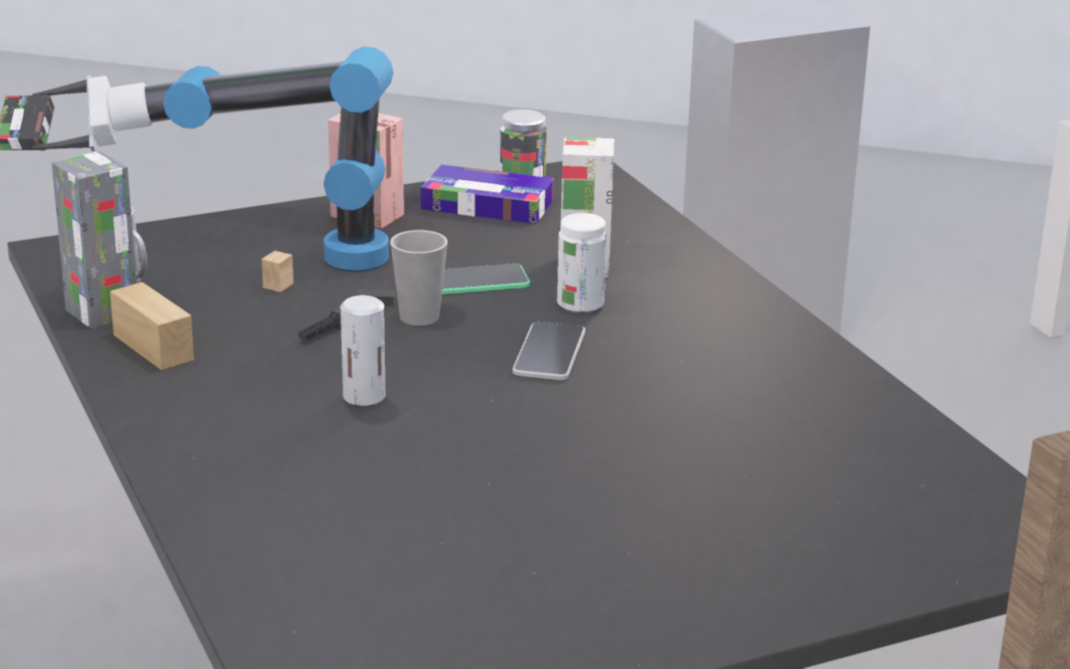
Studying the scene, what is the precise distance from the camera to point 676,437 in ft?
7.834

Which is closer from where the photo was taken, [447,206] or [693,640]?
[693,640]

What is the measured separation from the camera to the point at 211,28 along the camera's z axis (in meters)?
6.070

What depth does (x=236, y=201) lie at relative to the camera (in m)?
5.198

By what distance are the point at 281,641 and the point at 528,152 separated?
1.261 m

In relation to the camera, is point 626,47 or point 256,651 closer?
point 256,651

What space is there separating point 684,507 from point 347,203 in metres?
0.790

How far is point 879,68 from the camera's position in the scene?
5.560m

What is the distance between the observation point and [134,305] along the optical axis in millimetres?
2542

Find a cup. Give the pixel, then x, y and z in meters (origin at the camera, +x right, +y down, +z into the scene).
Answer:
(419, 274), at (-0.156, -0.081, 2.614)

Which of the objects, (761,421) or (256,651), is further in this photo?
(761,421)

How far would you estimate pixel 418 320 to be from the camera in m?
2.652

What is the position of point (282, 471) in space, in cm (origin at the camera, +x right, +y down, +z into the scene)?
(-30.0, 16.2, 229.7)

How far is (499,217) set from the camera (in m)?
2.994

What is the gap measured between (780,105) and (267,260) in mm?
1661

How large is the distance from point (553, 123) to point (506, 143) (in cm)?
273.7

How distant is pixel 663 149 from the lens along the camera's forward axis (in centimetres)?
560.9

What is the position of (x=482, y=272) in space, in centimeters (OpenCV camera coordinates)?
(-7.5, -9.0, 279.9)

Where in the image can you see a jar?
(523, 143)
